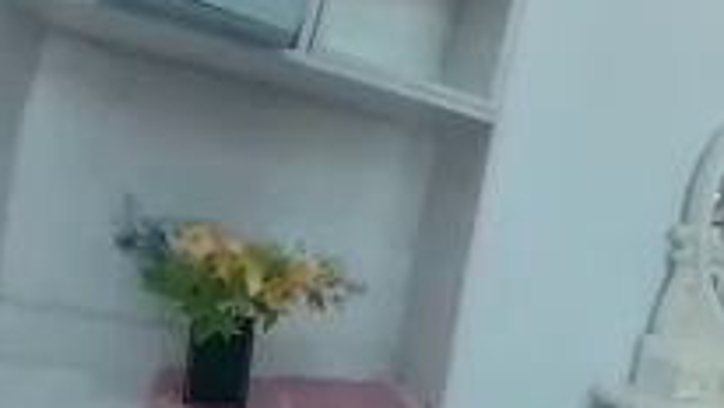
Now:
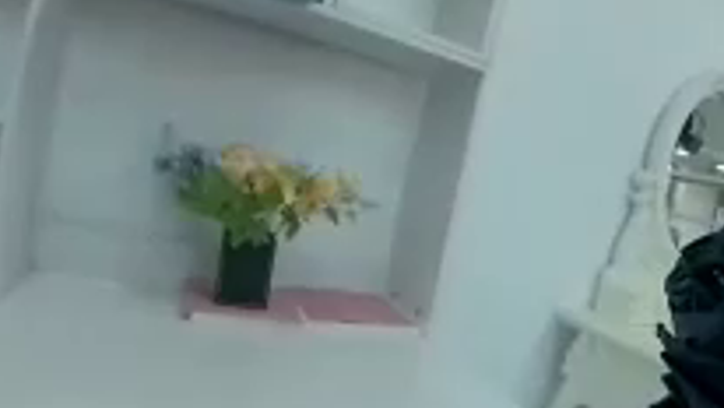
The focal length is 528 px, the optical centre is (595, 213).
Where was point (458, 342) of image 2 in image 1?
out of view
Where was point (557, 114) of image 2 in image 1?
[583, 166]
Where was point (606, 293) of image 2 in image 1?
[646, 365]
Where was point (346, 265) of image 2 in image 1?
[345, 348]
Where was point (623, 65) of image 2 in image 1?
[655, 108]
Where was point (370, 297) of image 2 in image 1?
[373, 385]
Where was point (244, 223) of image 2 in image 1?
[209, 314]
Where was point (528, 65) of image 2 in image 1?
[549, 113]
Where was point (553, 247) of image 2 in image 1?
[585, 317]
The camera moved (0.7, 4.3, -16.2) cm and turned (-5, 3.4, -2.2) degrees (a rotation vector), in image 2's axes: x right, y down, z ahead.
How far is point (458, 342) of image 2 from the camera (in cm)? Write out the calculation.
In image 1: out of view, so can't triangulate
Estimated depth ~ 128.6 cm
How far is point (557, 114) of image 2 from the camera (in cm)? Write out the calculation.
In image 1: (583, 166)
Lens distortion: small
Without the rotation = (583, 166) rotated by (5, -3.4, 2.2) degrees = (554, 118)
Disparity in y = 118 - 114 = 4 px, too small to triangulate
Estimated depth ~ 137.1 cm
